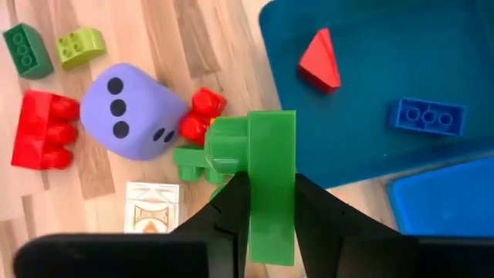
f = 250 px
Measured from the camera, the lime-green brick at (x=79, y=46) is 12.3 inches away.
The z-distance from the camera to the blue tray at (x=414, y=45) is 11.3 inches.
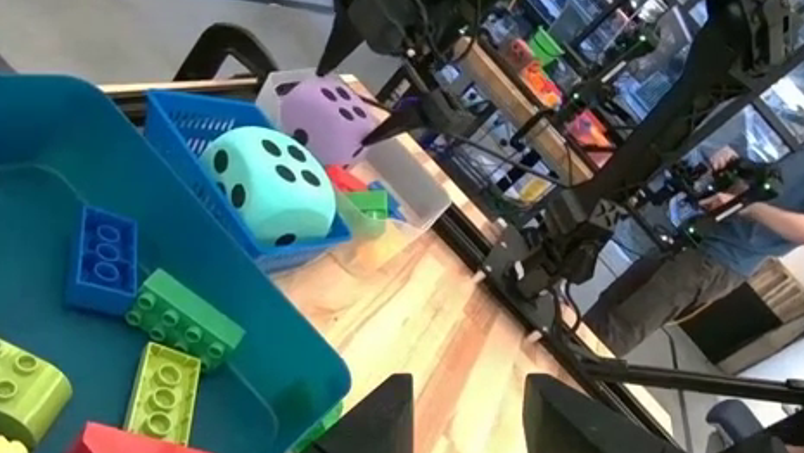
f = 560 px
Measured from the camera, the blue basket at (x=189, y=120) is 17.1 inches away.
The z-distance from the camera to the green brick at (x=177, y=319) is 12.9 inches.
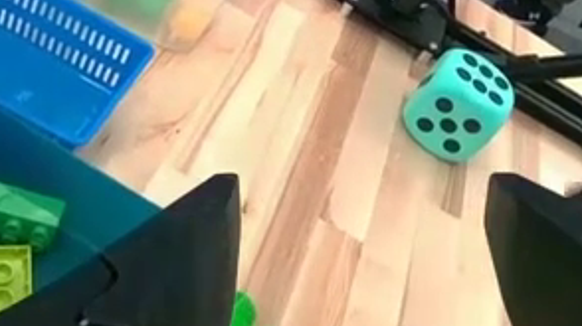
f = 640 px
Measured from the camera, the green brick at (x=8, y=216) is 14.9 inches away.
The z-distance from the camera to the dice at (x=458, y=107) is 23.5 inches.
